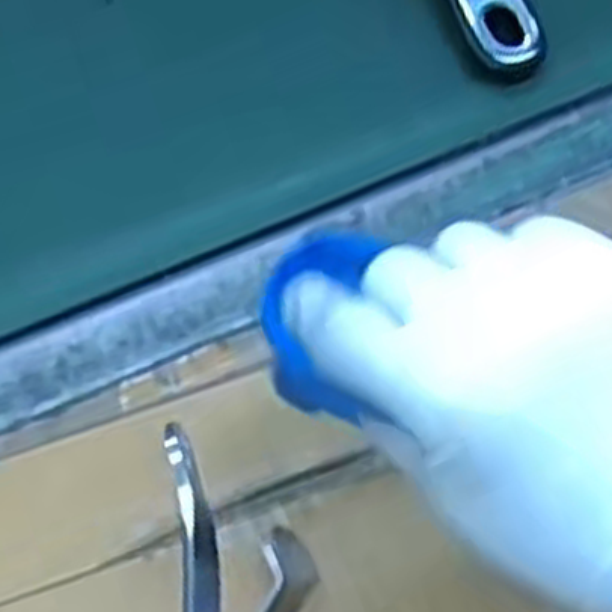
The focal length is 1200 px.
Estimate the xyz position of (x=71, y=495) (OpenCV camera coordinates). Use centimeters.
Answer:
(-8.3, 6.7, 42.4)

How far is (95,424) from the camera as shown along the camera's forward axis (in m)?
0.446

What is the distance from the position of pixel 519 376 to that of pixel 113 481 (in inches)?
7.38

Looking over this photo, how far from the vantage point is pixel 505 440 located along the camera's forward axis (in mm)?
289

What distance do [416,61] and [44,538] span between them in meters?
0.268

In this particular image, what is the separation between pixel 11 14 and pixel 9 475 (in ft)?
0.795

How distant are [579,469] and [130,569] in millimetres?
187

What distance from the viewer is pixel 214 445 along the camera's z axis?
439 mm

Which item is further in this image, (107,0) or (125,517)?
(107,0)

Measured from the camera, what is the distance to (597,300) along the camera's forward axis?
11.97 inches

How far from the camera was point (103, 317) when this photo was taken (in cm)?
47.0

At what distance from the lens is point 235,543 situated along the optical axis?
1.378 ft

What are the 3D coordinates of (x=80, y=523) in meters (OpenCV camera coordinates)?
(-0.079, 0.076, 0.419)

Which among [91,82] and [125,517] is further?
[91,82]

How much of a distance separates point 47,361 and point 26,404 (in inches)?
0.78

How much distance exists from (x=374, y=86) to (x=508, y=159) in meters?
0.074

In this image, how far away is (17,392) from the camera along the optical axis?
453mm

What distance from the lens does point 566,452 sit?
288 millimetres

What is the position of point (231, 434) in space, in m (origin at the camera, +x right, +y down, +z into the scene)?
(-0.027, 0.048, 0.442)

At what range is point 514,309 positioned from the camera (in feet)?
0.997
